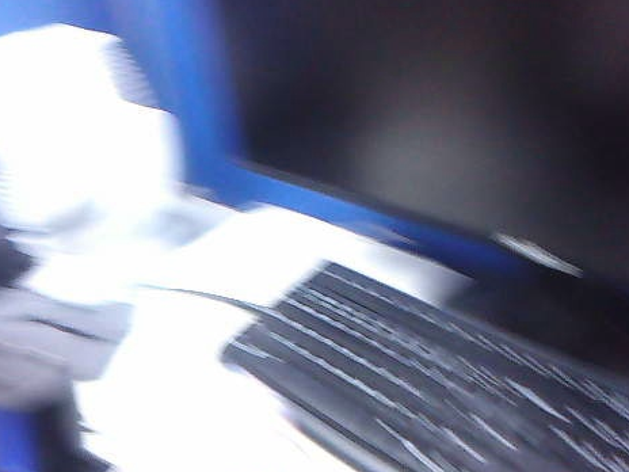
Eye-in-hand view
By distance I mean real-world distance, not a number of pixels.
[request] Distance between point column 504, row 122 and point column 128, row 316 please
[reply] approximately 41.4 cm
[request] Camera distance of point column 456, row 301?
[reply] approximately 55.6 cm
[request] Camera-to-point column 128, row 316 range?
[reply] approximately 61.2 cm
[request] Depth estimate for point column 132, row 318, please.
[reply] approximately 61.0 cm
